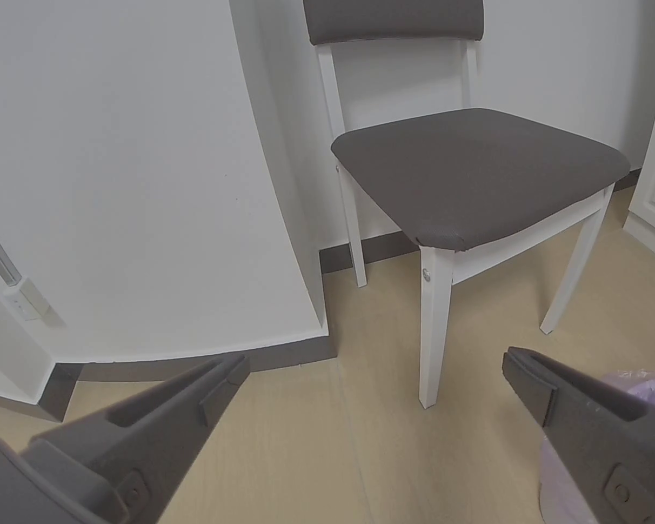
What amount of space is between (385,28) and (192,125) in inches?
14.73

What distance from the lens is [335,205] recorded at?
2.354 ft

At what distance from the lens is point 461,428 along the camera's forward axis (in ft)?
1.493

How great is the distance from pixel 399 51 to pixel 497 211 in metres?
0.492

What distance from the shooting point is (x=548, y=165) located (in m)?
0.263

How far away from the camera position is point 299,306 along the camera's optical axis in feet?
1.745

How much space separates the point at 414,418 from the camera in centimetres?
49.6

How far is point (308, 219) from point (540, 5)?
0.852m

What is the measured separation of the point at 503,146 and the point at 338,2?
1.200ft

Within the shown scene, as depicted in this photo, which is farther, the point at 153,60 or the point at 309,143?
the point at 309,143

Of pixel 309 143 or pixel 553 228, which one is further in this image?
pixel 309 143

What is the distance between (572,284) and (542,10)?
2.293 ft

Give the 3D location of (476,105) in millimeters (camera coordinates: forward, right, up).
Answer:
(528, 343, 360)

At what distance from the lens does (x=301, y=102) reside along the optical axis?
0.546 m

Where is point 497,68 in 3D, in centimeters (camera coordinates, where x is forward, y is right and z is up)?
(51.4, 41.9, 47.8)

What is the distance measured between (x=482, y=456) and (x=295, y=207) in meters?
0.598

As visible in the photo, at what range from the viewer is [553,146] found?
0.984ft

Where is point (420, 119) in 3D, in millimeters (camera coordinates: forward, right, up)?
(484, 180, 278)

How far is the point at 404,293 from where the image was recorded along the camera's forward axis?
73.5 centimetres

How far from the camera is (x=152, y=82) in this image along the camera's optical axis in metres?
0.271

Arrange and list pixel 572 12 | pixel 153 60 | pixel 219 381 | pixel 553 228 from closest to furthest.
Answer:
pixel 219 381 → pixel 153 60 → pixel 553 228 → pixel 572 12

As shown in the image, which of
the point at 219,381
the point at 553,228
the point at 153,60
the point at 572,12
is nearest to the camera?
the point at 219,381

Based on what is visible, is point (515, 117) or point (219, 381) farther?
point (515, 117)
